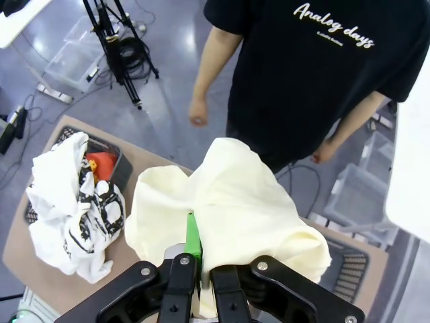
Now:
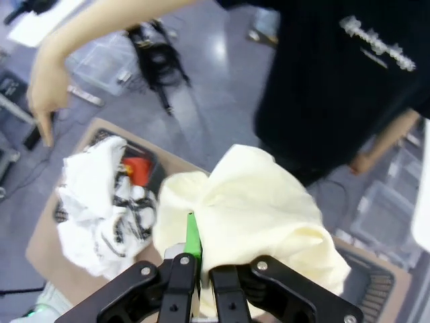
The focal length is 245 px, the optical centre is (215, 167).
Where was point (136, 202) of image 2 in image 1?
[101, 197]
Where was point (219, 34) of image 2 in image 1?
[189, 26]
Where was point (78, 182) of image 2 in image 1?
[43, 181]
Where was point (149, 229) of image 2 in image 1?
[116, 224]
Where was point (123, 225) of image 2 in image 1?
[89, 221]
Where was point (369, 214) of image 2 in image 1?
[343, 196]
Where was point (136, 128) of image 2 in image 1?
[106, 124]
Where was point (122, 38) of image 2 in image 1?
[92, 34]
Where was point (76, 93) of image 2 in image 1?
[47, 92]
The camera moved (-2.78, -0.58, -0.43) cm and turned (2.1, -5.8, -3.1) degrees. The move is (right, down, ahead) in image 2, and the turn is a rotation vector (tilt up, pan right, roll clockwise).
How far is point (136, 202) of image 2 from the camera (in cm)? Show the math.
In image 1: (101, 197)
Lens distortion: too large to triangulate
Depth by eye ≈ 54.0 cm
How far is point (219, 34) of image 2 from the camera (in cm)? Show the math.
In image 1: (189, 26)
Lens distortion: too large to triangulate
Depth by eye ≈ 202.3 cm
